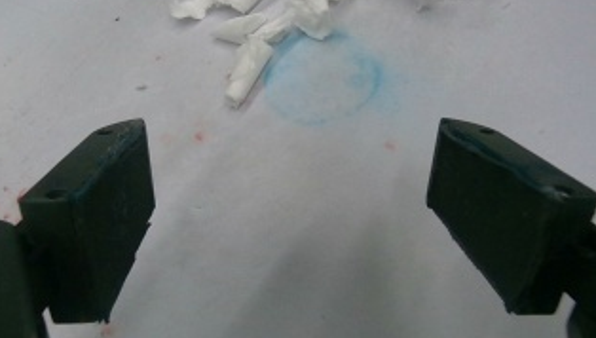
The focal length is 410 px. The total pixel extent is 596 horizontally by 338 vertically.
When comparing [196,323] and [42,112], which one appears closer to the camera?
[196,323]

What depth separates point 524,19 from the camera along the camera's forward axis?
159 millimetres

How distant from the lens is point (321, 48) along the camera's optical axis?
0.170 meters

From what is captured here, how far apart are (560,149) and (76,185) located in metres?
0.135

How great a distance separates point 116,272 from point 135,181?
23mm

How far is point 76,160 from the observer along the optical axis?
0.274 ft

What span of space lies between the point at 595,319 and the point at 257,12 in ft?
0.544

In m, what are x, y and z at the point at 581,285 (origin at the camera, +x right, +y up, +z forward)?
(0.048, -0.020, 0.072)

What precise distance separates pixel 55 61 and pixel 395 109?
0.167m

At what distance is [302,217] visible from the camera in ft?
0.440

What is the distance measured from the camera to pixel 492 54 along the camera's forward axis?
0.503 feet

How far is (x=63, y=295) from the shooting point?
0.247 feet

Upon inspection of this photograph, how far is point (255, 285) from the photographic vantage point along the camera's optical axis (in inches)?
4.94

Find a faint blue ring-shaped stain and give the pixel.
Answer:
[323, 78]

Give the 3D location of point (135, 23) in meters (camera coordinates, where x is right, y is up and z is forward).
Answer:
(-0.081, 0.073, 0.202)

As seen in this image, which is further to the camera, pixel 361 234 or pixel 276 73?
pixel 276 73

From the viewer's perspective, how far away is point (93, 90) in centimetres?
18.3

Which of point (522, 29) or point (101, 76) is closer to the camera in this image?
point (522, 29)
